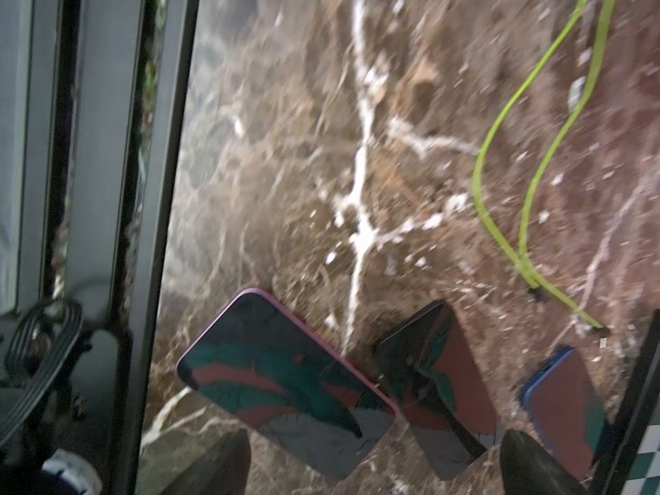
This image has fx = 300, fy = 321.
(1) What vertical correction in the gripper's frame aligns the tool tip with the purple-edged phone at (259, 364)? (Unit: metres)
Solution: Go 0.048 metres down.
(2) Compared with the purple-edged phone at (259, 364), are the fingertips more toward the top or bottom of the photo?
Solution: The fingertips are closer to the bottom edge than the purple-edged phone at (259, 364).
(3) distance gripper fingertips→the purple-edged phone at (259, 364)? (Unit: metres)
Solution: The purple-edged phone at (259, 364) is 0.124 metres away.
